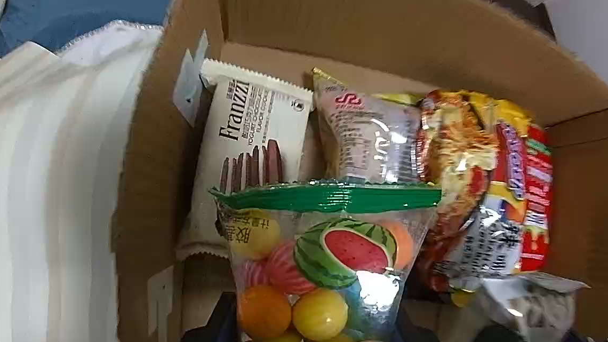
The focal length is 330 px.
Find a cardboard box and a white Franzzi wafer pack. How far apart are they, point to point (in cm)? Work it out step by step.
Cardboard box: at (277, 8), depth ≈ 16.4 cm
White Franzzi wafer pack: at (253, 138), depth ≈ 17.7 cm
Difference in the image plane ≈ 7.8 cm
Depth difference = 17.7 − 16.4 = 1.3 cm
Straight-line distance = √(difference in the image plane² + depth difference²) = √(7.8² + 1.3²) = 7.9 cm
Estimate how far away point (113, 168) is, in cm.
19.3
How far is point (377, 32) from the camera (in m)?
0.178
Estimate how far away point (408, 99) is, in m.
0.218
